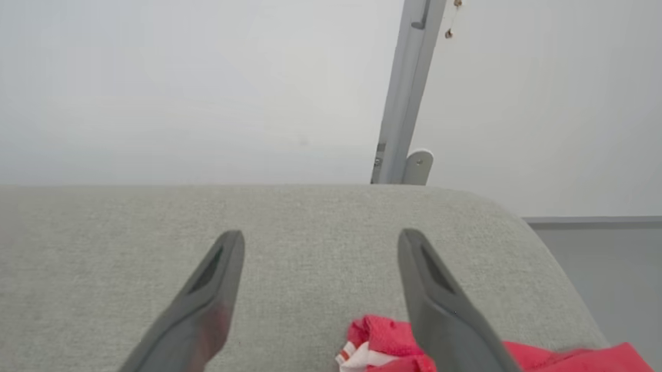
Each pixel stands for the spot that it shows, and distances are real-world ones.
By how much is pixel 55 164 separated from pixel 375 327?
45.5cm

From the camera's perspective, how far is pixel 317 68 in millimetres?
449

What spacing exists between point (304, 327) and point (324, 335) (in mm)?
14

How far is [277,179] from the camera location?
0.545 meters

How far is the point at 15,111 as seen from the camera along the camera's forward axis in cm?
41.4

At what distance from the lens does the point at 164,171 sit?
50.1 centimetres

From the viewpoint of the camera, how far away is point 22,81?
39.4cm

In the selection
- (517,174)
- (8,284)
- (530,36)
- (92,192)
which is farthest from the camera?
(517,174)

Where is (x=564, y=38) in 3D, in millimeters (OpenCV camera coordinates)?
(327, -206, 537)

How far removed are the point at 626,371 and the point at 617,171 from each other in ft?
2.033

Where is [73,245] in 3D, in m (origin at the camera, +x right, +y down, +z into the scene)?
(-0.208, 0.049, 0.298)

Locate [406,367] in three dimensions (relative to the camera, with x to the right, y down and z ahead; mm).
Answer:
(37, 90, 191)

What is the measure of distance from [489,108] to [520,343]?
40.3 cm

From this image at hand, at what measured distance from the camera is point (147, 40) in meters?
0.392

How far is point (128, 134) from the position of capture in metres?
0.459

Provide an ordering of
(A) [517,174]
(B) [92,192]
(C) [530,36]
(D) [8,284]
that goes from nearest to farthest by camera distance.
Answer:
(D) [8,284], (B) [92,192], (C) [530,36], (A) [517,174]

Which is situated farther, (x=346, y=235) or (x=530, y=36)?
(x=530, y=36)

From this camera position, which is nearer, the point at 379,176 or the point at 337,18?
the point at 337,18

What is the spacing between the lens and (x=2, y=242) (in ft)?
0.964

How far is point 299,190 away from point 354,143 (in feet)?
0.569

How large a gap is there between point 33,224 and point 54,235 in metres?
0.028

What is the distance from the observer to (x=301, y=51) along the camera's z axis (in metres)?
0.432
